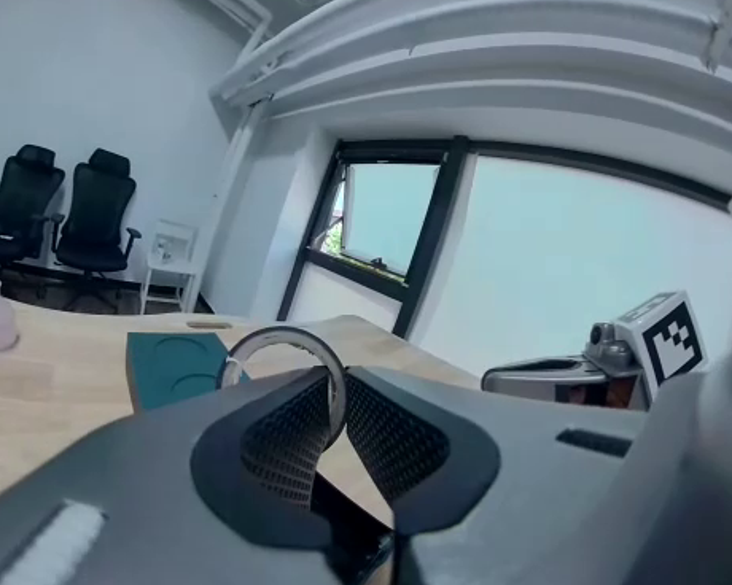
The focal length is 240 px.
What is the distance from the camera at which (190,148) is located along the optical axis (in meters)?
1.59

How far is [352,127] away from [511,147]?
98.8 cm

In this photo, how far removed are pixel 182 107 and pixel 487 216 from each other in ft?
8.38

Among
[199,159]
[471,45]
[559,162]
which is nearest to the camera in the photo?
[471,45]

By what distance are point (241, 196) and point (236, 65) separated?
43.45 inches

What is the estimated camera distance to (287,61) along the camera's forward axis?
50.28 inches

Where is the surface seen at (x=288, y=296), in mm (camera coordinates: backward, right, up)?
(-1817, -598, -40)

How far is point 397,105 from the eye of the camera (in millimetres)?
1055

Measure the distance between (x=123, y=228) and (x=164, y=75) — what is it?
1.40m

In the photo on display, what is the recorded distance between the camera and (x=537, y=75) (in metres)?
0.68

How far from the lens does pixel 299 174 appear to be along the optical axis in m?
1.48

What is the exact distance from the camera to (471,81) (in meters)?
0.84

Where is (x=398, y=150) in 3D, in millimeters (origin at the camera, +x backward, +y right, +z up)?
(-1345, 222, 887)

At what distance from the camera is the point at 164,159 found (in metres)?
1.46

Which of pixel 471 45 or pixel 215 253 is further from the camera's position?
pixel 215 253

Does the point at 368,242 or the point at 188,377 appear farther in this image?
the point at 368,242

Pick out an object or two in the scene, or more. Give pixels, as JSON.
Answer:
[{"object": "ring", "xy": [282, 333]}]

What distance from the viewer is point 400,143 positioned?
134.9 cm
